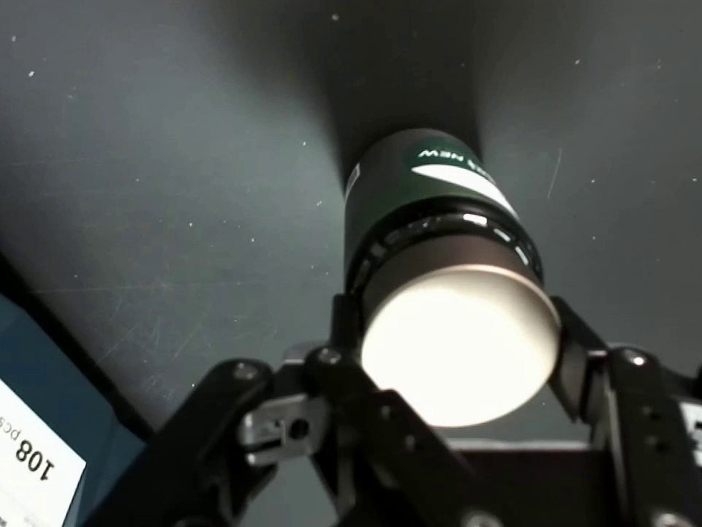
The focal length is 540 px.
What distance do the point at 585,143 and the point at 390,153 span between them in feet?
0.325

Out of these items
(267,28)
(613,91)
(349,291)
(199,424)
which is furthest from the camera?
(613,91)

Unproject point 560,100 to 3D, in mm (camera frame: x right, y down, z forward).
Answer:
(91, -70, 232)

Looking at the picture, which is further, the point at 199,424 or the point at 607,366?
the point at 607,366

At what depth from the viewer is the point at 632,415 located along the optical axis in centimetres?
9.5

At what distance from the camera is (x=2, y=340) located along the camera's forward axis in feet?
0.786

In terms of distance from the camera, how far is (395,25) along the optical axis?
0.695 ft

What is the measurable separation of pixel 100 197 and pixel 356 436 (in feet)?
0.649

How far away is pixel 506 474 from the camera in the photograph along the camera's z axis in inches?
3.50

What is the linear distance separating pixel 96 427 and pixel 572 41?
0.292 m

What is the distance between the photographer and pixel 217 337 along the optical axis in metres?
0.292

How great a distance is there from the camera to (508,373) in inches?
5.69

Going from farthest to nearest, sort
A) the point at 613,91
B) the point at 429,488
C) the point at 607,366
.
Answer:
1. the point at 613,91
2. the point at 607,366
3. the point at 429,488

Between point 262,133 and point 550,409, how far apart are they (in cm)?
25.0

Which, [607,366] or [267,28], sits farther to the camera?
[267,28]

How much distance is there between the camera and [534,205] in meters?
0.260

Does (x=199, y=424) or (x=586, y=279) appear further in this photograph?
(x=586, y=279)

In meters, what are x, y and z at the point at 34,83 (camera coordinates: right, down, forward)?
(-0.126, -0.071, 0.214)

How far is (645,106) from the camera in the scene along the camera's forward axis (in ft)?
0.775

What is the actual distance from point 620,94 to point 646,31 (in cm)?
2.6

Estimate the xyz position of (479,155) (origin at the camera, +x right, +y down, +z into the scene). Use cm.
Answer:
(5.8, -4.9, 24.4)

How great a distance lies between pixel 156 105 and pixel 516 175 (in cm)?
16.2

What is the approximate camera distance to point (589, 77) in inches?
8.96
